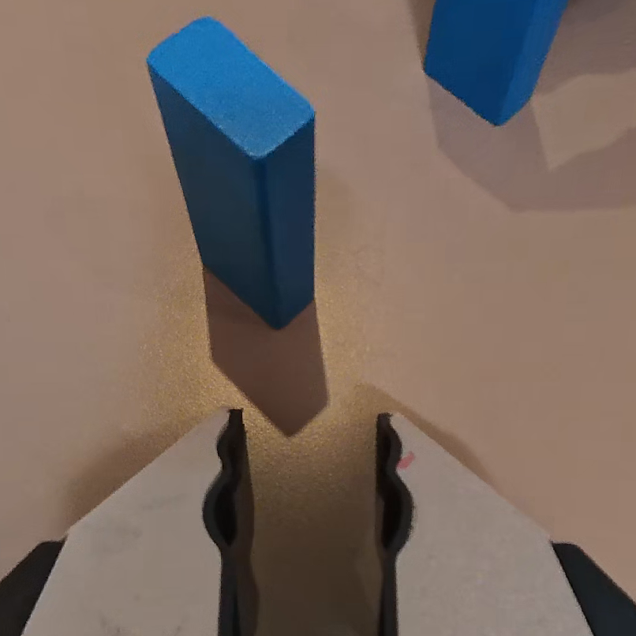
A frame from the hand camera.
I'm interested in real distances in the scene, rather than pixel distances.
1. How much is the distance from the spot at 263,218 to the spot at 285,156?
13 mm
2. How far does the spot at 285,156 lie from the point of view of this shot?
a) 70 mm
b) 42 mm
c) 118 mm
c)
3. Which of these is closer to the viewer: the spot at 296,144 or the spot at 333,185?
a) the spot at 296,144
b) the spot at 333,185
a)
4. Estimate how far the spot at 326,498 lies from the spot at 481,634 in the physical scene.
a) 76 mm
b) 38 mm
a)
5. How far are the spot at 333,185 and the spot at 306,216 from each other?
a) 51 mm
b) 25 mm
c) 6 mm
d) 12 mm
a)
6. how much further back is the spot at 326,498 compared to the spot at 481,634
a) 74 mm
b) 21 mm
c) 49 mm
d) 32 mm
a)
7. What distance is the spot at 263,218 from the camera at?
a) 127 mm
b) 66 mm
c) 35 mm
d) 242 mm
a)
